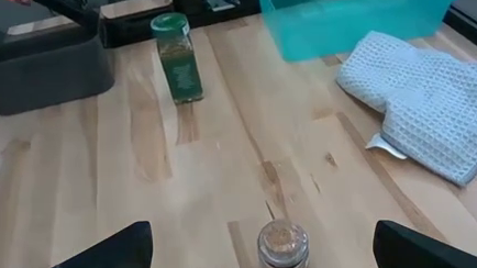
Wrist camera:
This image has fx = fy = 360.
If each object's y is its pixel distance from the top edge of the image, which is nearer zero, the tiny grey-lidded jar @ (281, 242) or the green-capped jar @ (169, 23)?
The green-capped jar
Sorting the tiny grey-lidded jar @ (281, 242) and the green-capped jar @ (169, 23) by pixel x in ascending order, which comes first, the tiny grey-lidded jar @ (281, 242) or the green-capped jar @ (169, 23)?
The green-capped jar
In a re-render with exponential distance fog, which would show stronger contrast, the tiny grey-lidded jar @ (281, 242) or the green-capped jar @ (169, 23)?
The tiny grey-lidded jar
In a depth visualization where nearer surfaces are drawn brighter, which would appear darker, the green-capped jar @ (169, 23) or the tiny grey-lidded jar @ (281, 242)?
The green-capped jar
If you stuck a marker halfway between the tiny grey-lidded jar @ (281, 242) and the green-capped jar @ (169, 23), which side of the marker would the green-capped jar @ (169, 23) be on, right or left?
Left
